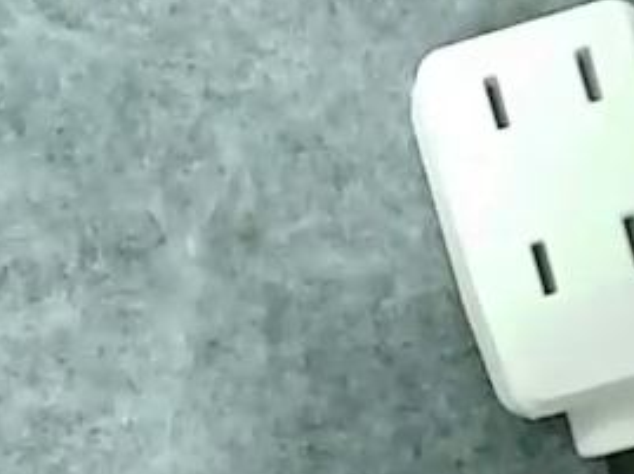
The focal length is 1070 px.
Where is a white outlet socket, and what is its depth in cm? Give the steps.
Location: (564, 213)
Edges: (514, 27), (619, 394)
Size in the image = sqrt((619 - 514)**2 + (394 - 27)**2) = 382 px
Real size ~ 4.4 cm
Distance from the camera = focal length * real size / size in the image = 1070 * 4.4 / 382 = 12.3 cm
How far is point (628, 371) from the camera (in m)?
0.12
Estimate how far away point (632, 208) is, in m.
0.12
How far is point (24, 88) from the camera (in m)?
0.14
